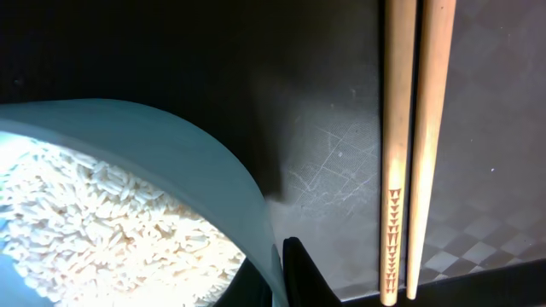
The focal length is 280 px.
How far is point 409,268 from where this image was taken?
12.9 centimetres

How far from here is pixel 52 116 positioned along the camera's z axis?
62 millimetres

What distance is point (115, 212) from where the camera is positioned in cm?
9.8

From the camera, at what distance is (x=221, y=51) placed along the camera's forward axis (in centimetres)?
8.0

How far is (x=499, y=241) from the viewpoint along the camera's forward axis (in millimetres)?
126

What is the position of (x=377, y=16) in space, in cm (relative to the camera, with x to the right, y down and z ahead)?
(2.9, -3.9, 7.7)

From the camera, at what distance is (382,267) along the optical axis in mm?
128

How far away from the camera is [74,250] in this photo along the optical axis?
4.09 inches

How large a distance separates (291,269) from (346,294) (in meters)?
0.084

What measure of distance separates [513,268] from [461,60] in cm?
11.5

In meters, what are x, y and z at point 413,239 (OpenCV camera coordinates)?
(0.060, 0.037, 0.119)

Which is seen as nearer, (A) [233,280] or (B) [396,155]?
(A) [233,280]

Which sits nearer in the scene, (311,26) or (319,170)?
(311,26)

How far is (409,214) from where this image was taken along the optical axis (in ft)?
0.380

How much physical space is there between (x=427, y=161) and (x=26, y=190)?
0.142 meters

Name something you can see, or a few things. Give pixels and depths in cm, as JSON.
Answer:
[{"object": "bowl", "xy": [213, 162], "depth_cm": 8.1}, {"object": "wooden chopsticks", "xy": [425, 154], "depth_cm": 9.9}]

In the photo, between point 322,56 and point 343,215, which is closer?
point 322,56

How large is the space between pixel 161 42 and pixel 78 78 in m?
0.029
